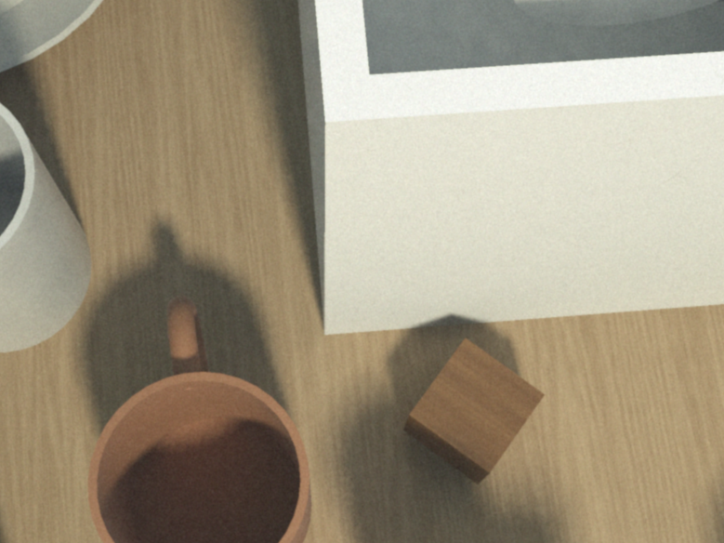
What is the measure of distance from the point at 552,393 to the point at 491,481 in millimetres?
44

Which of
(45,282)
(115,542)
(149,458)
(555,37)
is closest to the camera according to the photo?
(115,542)

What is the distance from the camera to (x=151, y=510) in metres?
0.479

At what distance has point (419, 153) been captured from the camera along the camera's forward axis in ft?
1.048

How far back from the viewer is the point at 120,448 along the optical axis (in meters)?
0.434

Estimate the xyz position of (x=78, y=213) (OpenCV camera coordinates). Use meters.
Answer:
(-0.120, -0.025, 0.517)

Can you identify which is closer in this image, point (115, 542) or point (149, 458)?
point (115, 542)

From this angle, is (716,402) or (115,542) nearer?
(115,542)

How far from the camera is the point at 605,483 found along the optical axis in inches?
19.35

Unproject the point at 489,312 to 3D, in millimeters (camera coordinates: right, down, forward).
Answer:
(51, 17, 494)

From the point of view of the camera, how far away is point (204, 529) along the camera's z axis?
478 mm

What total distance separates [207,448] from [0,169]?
0.456ft

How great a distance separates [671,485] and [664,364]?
0.164 feet

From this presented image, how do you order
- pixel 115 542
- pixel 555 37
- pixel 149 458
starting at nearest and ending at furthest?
1. pixel 115 542
2. pixel 149 458
3. pixel 555 37

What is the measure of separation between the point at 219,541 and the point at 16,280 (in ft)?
0.426

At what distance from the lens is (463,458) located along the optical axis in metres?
0.464

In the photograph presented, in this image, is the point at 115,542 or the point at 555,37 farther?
the point at 555,37

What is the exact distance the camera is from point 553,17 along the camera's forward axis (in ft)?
1.205

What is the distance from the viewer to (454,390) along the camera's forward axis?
0.463 m

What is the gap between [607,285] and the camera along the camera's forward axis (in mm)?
468

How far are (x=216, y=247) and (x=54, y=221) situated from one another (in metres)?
0.089

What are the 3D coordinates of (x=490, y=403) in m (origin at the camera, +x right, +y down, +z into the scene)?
(0.048, 0.050, 0.462)

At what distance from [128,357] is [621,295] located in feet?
0.657
